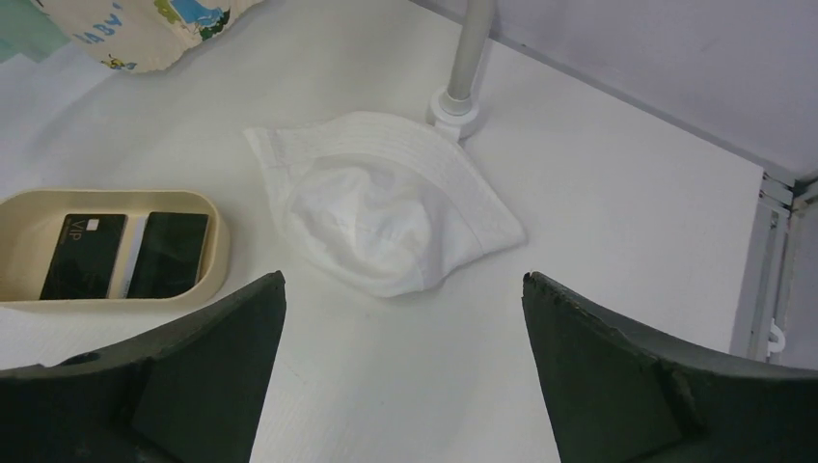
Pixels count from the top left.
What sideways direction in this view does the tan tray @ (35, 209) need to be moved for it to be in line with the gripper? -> right
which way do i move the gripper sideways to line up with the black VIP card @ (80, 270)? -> left
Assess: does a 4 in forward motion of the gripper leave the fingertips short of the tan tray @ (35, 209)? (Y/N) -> Y
